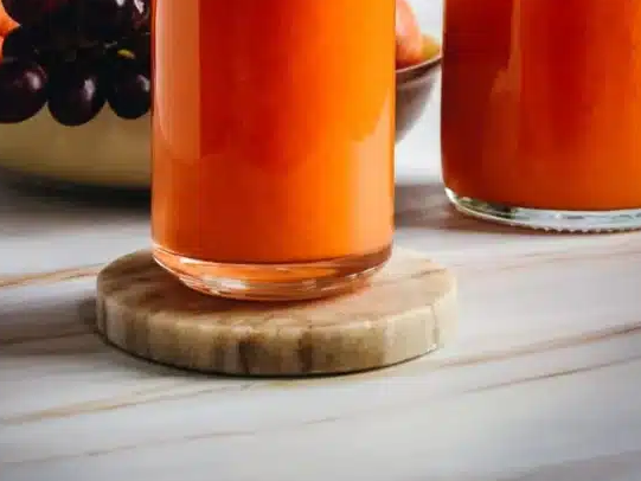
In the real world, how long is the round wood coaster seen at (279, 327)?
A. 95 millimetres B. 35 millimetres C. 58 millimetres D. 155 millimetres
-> A
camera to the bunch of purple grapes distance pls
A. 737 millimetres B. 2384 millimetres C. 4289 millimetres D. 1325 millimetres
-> A
